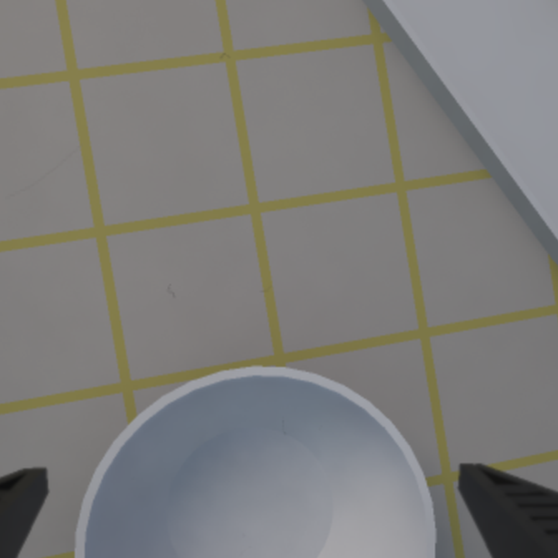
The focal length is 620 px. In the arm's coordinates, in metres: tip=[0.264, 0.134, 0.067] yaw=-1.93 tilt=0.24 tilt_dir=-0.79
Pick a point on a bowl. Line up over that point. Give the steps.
Bowl: pixel (256, 500)
Spot straight below the gripper: (222, 386)
Error right in the picture ≈ 0.014 m
Error up in the picture ≈ -0.047 m
Picture right, in the arm's axes = (cos(yaw), sin(yaw)) = (cos(-1.93), sin(-1.93)) = (-0.352, -0.936)
Picture up, in the arm's axes = (-sin(yaw), cos(yaw)) = (0.936, -0.352)
Move = error right * picture right + error up * picture up = 0.014 * (-0.352, -0.936) + (-0.047) * (0.936, -0.352) = (-0.049, 0.003) m
Target = tip + move = (0.264, 0.134) + (-0.049, 0.003) = (0.215, 0.137) m
Length of the move = sqrt((-0.049)^2 + 0.003^2) = 0.049 m
Lined up already (within 0.02 m)? 0.049 >= 0.02, so no
